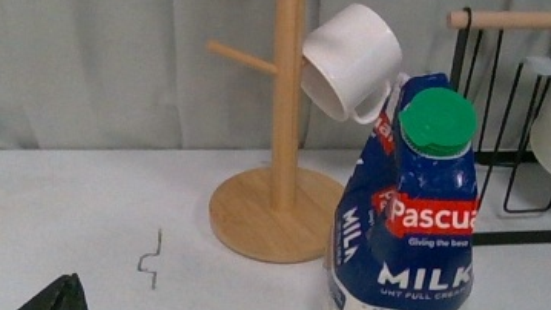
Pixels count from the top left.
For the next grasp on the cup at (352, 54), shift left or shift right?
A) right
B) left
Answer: A) right
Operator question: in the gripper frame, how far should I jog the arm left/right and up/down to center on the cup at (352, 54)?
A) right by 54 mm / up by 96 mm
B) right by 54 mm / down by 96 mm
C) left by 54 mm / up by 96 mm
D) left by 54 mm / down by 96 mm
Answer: B) right by 54 mm / down by 96 mm
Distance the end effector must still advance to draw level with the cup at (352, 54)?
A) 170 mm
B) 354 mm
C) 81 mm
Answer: B) 354 mm
